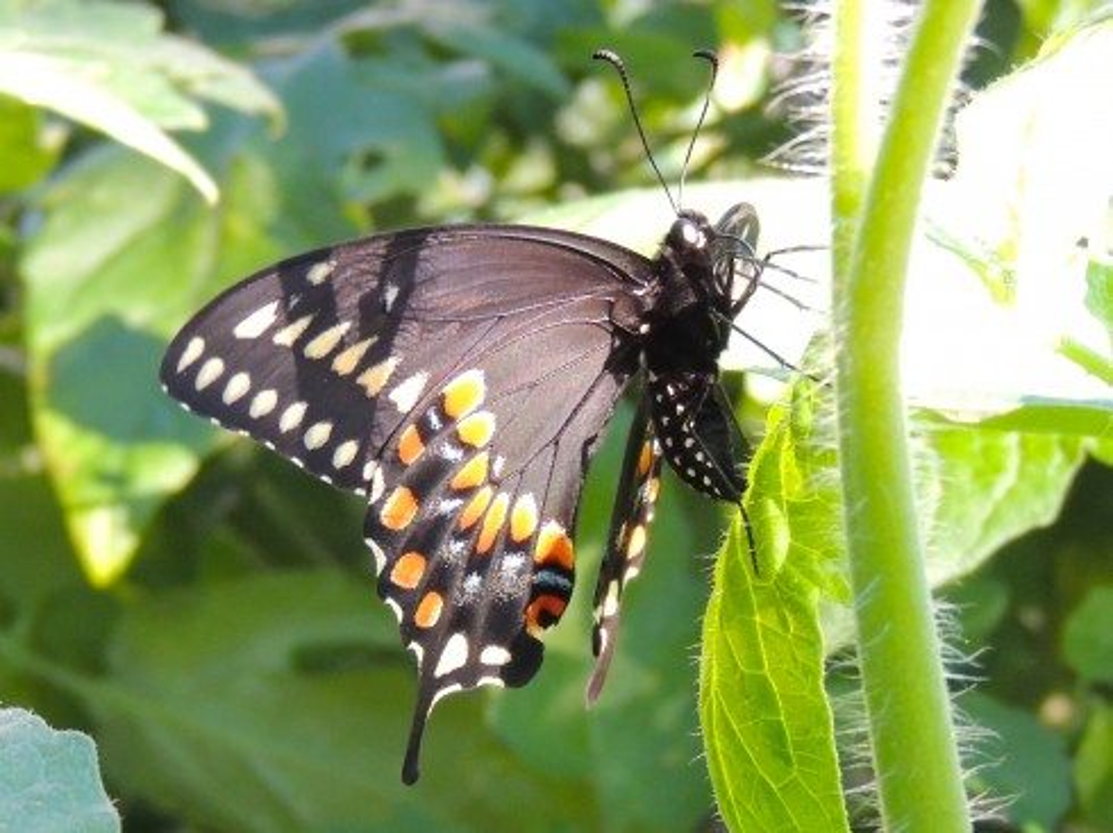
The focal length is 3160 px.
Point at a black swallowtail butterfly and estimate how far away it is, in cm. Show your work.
Location: (482, 414)
Edges: (189, 407), (721, 393)
Apparent span = sqrt((721 - 189)^2 + (407 - 393)^2) = 532 px
Actual span ≈ 4.6 cm
Depth = focal length * actual span / apparent span = 3160 * 4.6 / 532 = 27.3 cm
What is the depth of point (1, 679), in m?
0.343
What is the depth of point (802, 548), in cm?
20.7
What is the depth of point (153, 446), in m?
0.308
